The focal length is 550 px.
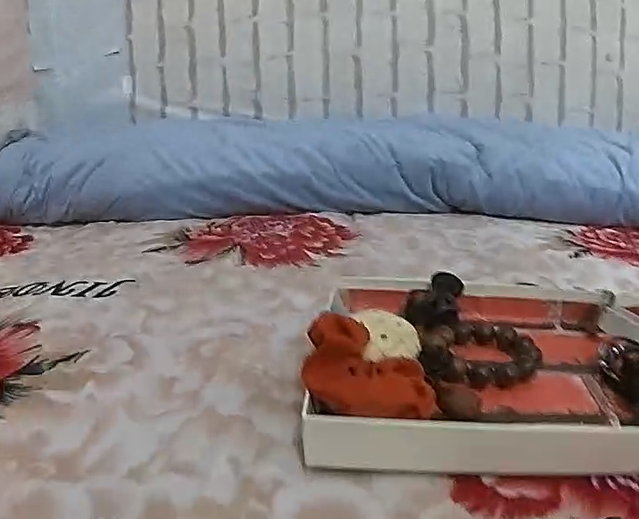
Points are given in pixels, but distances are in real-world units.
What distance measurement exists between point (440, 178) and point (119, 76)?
89.3 centimetres

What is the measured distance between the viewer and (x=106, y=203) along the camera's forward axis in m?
0.942

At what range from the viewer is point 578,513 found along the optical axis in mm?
252

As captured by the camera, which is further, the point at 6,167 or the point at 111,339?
the point at 6,167

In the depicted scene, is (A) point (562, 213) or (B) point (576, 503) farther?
(A) point (562, 213)

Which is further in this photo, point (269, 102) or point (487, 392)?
point (269, 102)

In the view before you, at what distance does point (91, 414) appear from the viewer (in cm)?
35.8

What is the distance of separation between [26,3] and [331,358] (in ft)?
4.432

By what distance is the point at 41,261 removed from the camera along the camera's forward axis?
76.7 cm

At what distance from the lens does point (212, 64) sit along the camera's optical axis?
129.4 cm

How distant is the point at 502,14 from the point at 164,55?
2.681ft

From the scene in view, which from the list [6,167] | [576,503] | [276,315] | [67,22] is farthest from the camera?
[67,22]

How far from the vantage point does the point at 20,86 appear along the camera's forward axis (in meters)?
1.182

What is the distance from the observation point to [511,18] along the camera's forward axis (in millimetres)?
1184

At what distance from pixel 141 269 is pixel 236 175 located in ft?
0.956

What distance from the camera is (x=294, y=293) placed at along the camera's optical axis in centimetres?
57.0

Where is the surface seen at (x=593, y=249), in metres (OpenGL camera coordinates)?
(0.396, 0.029, -0.736)

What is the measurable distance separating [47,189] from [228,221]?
380mm

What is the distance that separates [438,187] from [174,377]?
0.608 metres

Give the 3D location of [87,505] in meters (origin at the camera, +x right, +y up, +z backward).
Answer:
(-0.133, -0.131, -0.268)

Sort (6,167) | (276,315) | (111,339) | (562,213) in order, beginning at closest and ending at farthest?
(111,339) < (276,315) < (562,213) < (6,167)

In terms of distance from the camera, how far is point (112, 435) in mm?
332

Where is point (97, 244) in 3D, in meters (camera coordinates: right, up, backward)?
(-0.349, 0.035, -0.827)
